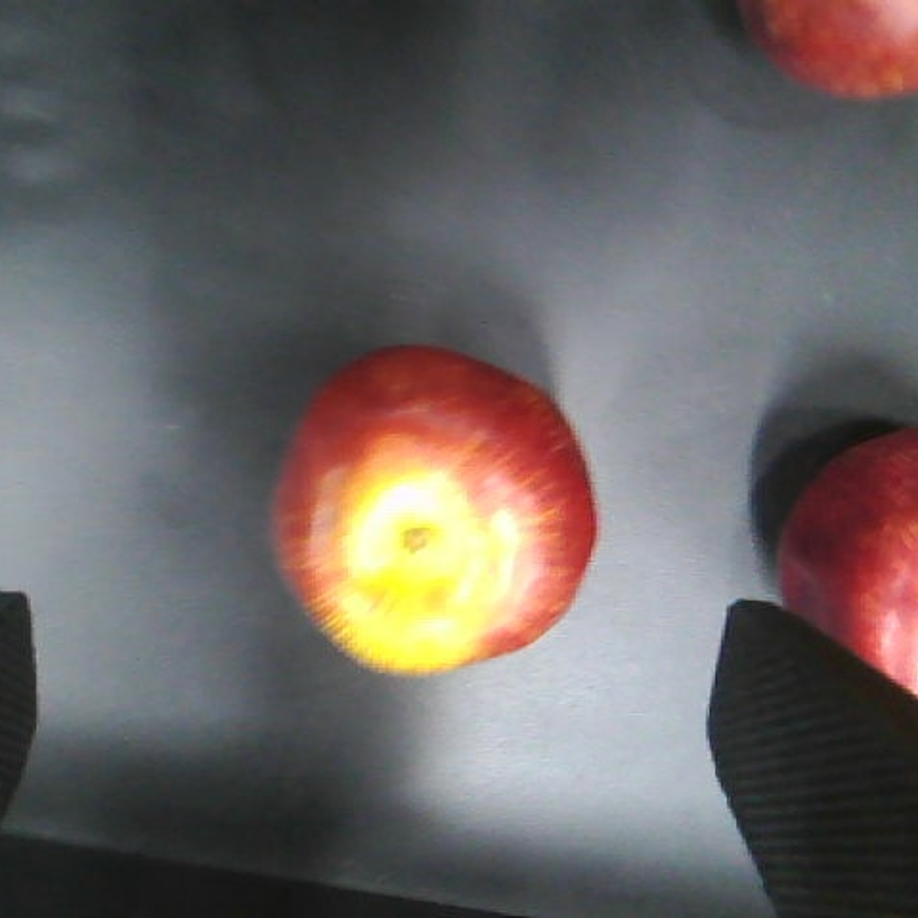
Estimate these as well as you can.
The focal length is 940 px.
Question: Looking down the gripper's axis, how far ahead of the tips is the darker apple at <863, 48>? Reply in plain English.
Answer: Ignoring sideways offset, the darker apple at <863, 48> is ahead of the fingertips along the approach axis by 116 millimetres.

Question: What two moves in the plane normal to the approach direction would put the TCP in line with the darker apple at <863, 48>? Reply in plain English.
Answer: Depth aside, aligning with the darker apple at <863, 48> needs a move of 103 millimetres right and 74 millimetres up.

